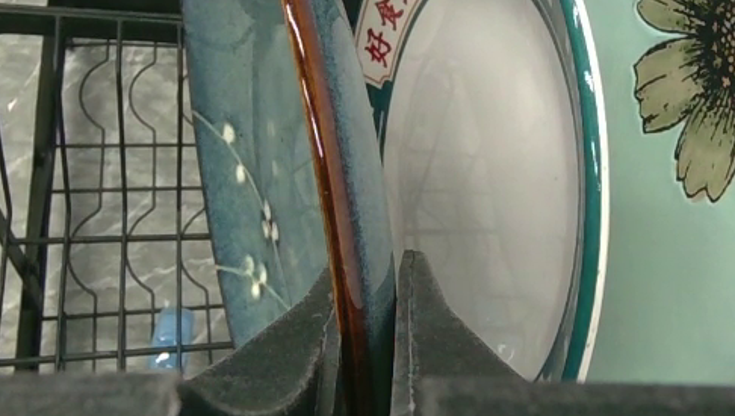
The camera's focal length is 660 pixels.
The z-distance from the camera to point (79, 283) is 0.44m.
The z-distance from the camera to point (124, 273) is 0.48m.
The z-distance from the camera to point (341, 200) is 0.10m.
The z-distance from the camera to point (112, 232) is 0.48m.
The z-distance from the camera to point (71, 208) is 0.48m.
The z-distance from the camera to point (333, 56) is 0.10m.
